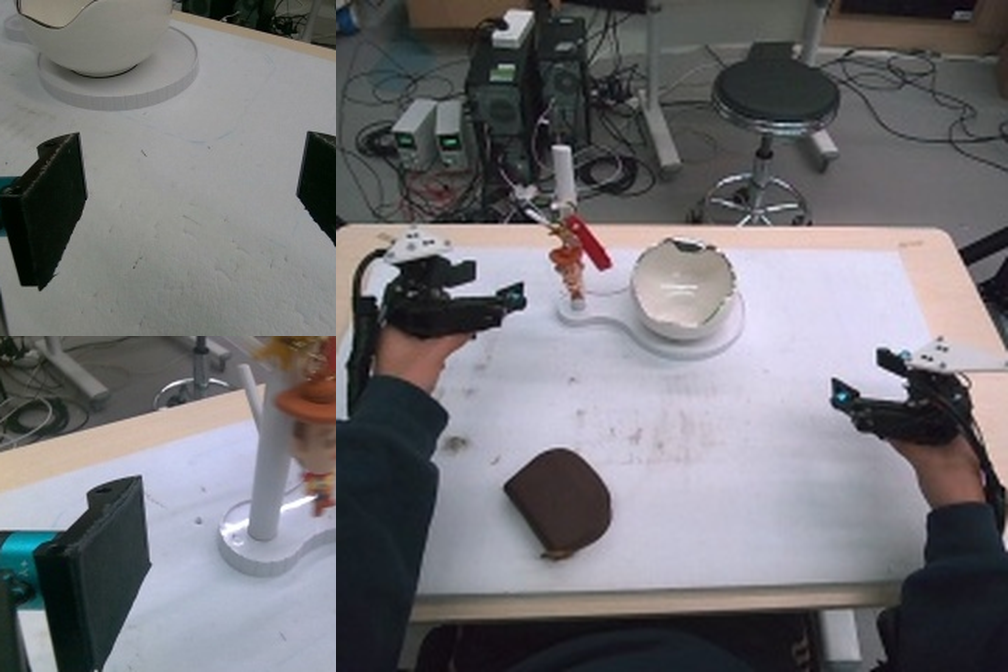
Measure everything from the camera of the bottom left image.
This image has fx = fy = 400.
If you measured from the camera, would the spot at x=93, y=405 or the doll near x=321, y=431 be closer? The doll near x=321, y=431 is the nearer one.
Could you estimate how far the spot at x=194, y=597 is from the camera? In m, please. The depth is 0.248 meters.
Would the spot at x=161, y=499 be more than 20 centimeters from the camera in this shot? yes
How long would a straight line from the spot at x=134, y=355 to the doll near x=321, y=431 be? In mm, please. About 1750 millimeters, straight-line.
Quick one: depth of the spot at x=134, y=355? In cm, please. Looks like 180.3 centimeters.
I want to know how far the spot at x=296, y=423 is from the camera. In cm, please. About 19.1 centimeters from the camera.
